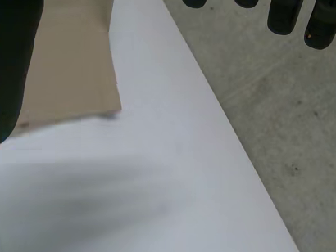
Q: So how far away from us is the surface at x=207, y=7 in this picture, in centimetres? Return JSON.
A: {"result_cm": 77.0}
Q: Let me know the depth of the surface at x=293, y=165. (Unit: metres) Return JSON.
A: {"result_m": 0.642}
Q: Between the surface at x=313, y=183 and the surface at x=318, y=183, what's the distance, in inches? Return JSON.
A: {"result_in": 0.4}
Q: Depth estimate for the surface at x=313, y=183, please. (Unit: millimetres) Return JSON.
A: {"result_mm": 618}
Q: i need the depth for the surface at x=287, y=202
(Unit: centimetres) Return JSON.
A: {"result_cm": 64.7}
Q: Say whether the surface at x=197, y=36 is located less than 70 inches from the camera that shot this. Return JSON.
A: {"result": true}
